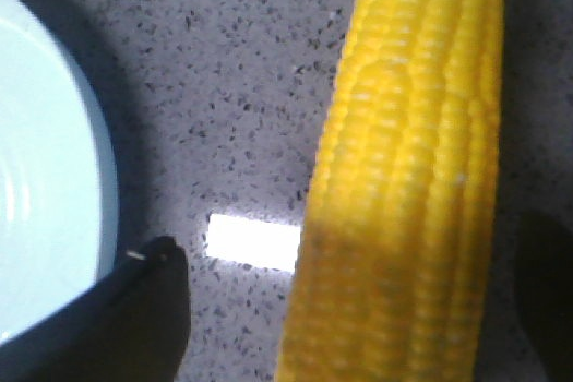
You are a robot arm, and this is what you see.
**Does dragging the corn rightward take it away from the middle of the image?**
Yes

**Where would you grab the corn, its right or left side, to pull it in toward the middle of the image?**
Left

